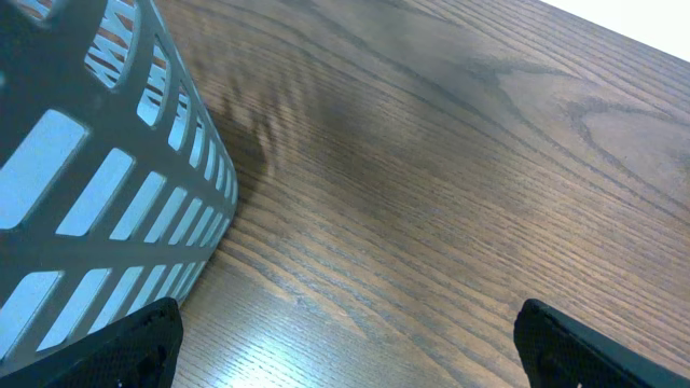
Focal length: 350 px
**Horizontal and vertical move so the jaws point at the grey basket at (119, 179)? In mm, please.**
Left: 64 mm / up: 33 mm

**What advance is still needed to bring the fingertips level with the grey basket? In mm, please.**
20 mm

